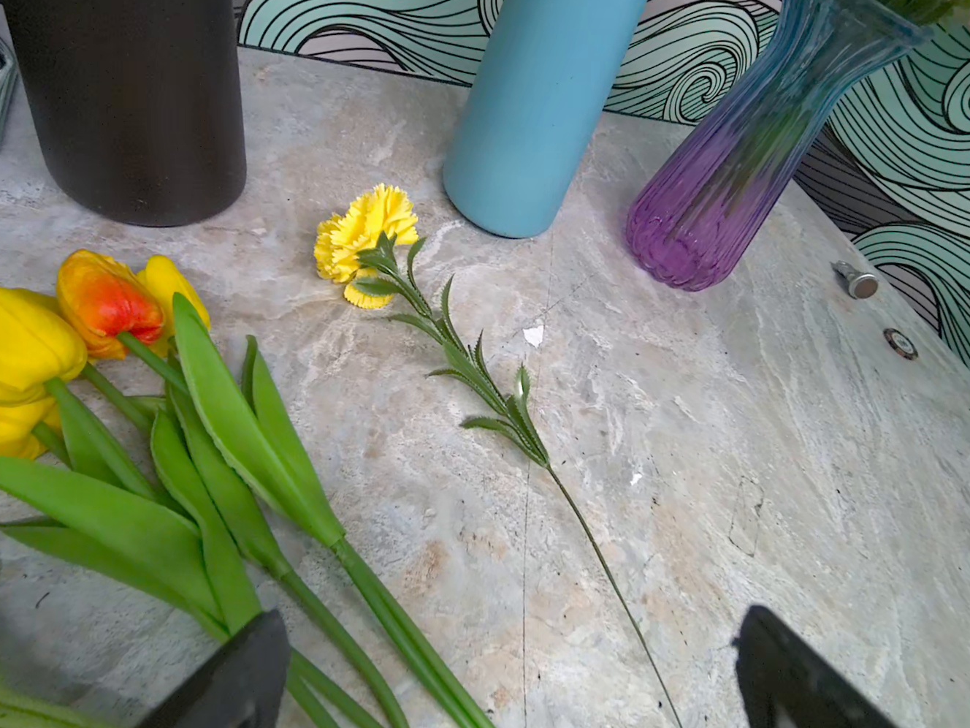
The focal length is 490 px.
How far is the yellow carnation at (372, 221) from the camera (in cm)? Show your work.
Actual size ~ 6.8 cm
Opposite edges: (343, 289), (388, 185)
Size in the image = sqrt((388 - 343)**2 + (289 - 185)**2) = 113 px
Depth = focal length * actual size / size in the image = 490 * 6.8 / 113 = 29.5 cm
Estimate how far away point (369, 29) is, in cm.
49.1
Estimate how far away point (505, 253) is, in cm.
39.5
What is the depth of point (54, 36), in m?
0.215
